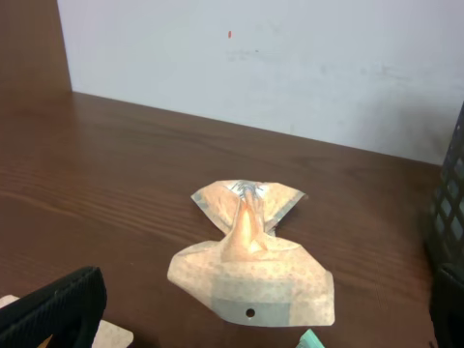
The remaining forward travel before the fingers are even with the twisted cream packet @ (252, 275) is 12.8 centimetres.
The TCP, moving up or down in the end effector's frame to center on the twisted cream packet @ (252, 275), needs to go 11.9 centimetres down.
